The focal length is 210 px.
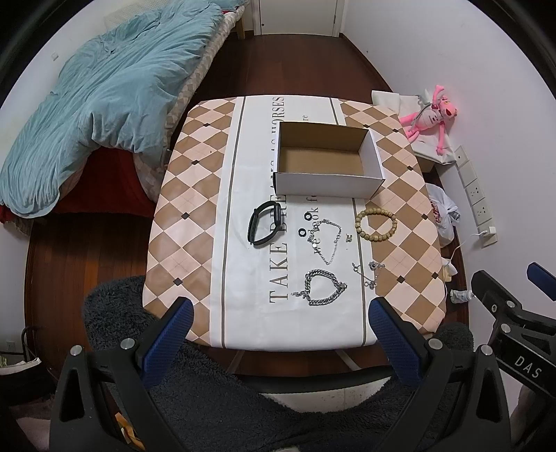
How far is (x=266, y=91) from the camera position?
112.9 cm

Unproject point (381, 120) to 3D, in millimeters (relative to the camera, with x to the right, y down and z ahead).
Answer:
(267, -304, 451)

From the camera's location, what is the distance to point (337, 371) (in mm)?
660

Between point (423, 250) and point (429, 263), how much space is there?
0.092 ft

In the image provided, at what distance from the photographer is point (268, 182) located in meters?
0.386

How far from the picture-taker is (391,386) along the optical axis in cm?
26.7

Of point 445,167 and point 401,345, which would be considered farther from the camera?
point 445,167

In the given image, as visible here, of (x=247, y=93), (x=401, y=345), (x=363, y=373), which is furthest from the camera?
(x=247, y=93)

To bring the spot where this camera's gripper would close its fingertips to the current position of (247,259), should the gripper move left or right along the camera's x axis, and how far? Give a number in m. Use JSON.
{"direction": "left", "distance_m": 0.051}

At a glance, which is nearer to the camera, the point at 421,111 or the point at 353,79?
the point at 421,111

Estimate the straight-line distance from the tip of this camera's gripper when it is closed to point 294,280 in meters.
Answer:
0.204

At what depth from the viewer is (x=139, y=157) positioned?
1.376 feet

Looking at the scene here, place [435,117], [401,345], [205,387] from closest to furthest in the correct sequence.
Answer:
[401,345], [205,387], [435,117]

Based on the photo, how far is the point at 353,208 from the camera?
1.213 feet

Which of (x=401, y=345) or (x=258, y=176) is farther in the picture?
(x=258, y=176)

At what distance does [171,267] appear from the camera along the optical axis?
335 millimetres

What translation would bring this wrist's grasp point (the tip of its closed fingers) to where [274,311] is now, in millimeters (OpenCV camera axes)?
(-8, 81, 185)

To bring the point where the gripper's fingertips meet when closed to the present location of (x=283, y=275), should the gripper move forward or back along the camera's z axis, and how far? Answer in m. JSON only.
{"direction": "forward", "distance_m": 0.203}

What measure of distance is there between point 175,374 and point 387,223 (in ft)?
1.420

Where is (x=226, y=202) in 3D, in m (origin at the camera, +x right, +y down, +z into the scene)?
(-0.095, -0.062, 0.373)

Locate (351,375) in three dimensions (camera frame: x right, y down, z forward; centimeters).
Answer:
(13.2, 25.7, 31.8)

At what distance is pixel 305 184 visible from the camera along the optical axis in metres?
0.339

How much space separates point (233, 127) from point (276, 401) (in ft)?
1.833

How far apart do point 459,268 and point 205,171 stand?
104.4 cm

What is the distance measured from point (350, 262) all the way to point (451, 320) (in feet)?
2.643

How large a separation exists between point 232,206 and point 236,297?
0.157 meters

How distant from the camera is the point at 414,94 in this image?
83.4cm
